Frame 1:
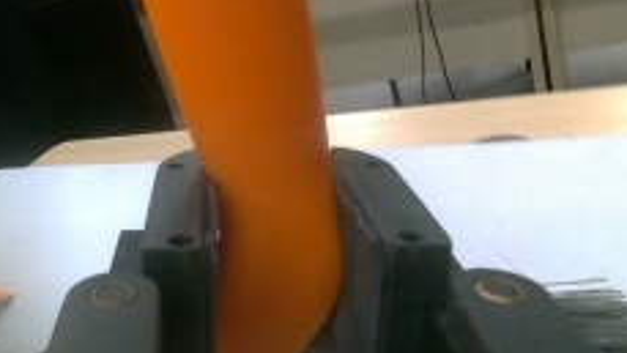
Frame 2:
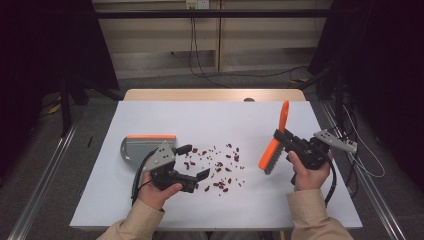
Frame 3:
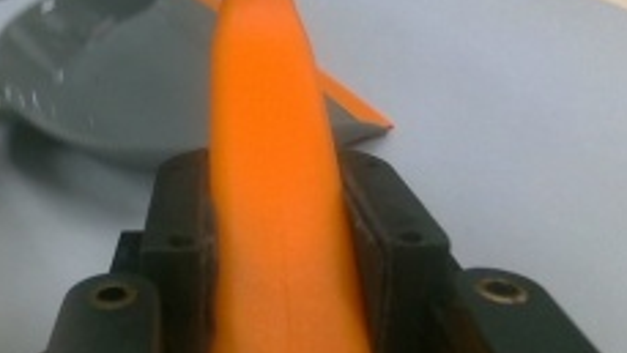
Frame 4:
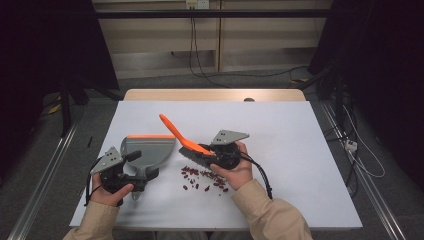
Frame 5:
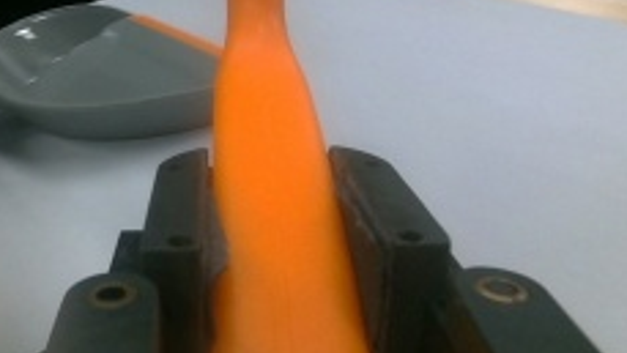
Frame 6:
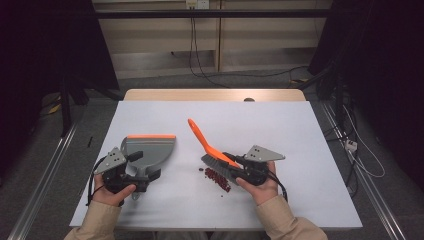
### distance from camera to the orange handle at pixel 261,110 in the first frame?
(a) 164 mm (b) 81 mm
b

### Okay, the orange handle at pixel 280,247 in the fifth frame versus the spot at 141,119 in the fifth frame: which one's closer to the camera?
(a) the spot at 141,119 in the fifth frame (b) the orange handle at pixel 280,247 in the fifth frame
b

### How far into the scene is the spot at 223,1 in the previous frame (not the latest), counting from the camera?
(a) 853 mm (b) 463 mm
b

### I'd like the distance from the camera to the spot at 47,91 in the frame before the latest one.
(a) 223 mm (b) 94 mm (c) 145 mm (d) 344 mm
d

